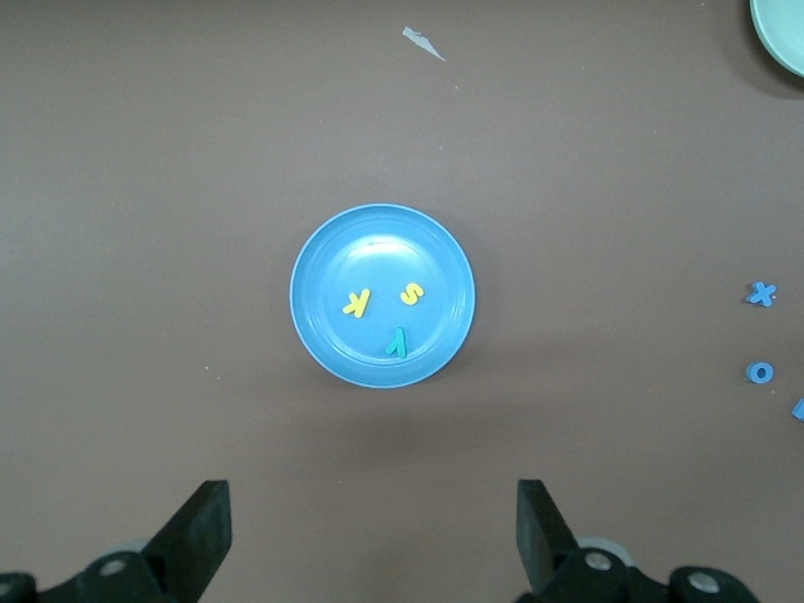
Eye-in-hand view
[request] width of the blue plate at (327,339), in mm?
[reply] It measures about 198mm.
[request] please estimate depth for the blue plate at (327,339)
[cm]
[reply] Around 53.5cm.
